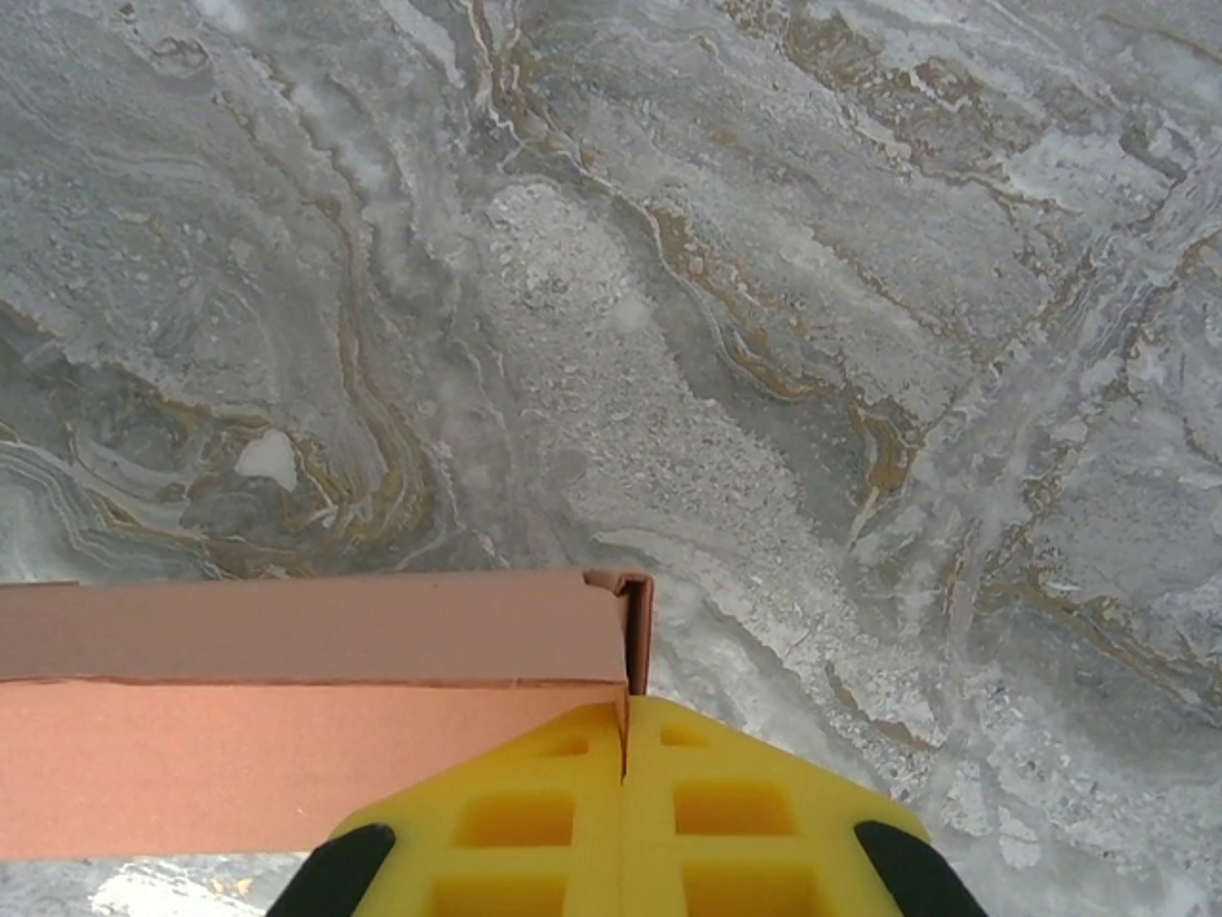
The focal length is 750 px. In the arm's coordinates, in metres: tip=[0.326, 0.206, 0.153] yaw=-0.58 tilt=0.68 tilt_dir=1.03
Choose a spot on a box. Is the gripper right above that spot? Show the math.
Box: pixel (289, 709)
Where the gripper would land: (635, 684)
Error right in the image ≈ -0.045 m
Error up in the image ≈ 0.004 m
Image right, in the arm's axes = (cos(yaw), sin(yaw)) = (cos(-0.58), sin(-0.58)) = (0.836, -0.548)
Image up, in the arm's axes = (-sin(yaw), cos(yaw)) = (0.548, 0.836)
Move = error right · image right + error up · image up = -0.045 · (0.836, -0.548) + 0.004 · (0.548, 0.836) = (-0.035, 0.028) m
Target = tip + move = (0.326, 0.206) + (-0.035, 0.028) = (0.291, 0.234) m
Length of the move = √((-0.035)² + 0.028²) = 0.045 m
Lined up (within 0.02 m)? 0.045 ≥ 0.02, so no
